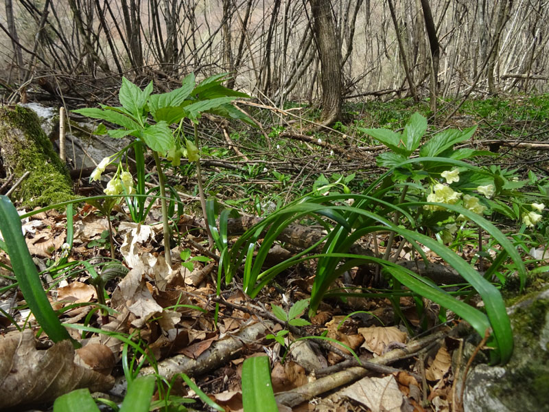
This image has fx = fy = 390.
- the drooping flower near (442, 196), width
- Just about 28 millimetres.
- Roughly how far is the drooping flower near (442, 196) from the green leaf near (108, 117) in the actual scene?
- I get 372 millimetres.
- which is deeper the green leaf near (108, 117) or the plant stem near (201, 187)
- That's the plant stem.
